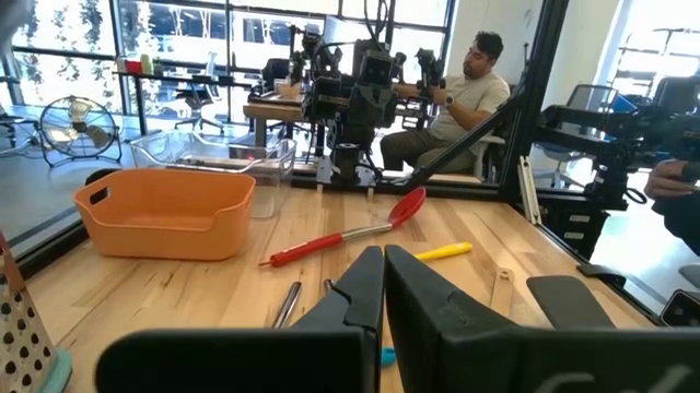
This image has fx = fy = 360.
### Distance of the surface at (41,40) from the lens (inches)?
138.6

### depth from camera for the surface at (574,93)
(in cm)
342.4

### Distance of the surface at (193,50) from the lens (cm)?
369.3

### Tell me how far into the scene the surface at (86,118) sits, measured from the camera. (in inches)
134.1

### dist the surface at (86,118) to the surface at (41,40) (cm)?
97.8

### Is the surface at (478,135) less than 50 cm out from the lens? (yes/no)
No.

